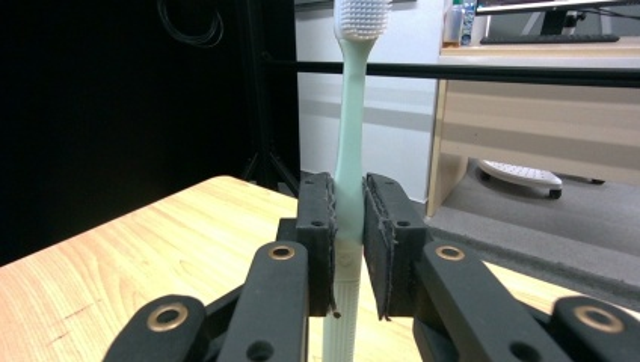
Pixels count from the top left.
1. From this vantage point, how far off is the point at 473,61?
115.1 centimeters.
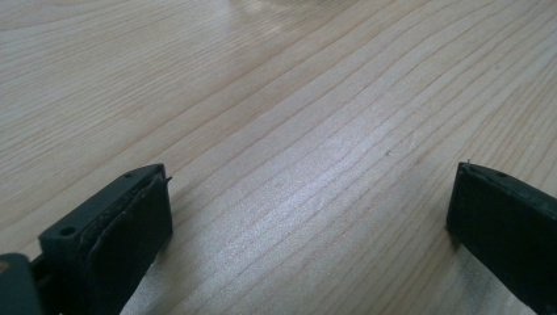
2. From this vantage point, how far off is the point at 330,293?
9.4 centimeters.
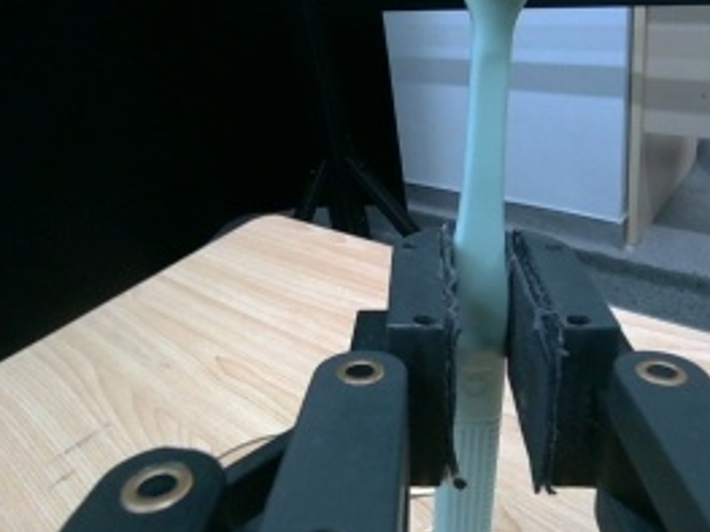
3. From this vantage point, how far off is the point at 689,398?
6.2 centimeters.
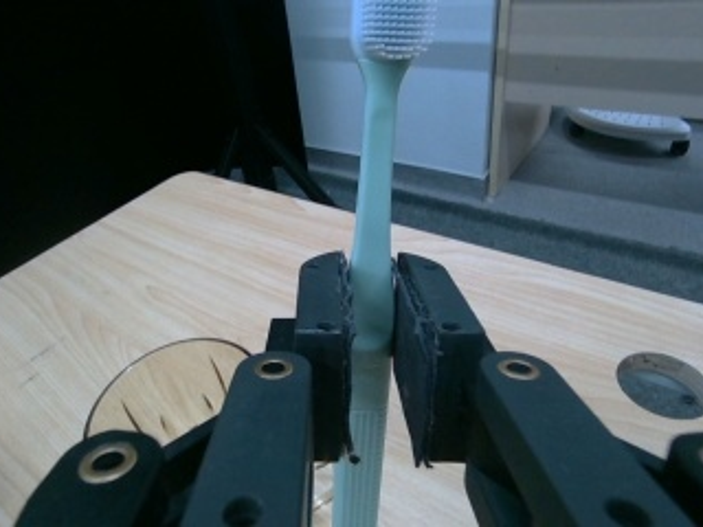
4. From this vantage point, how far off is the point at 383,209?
10.4 centimeters.
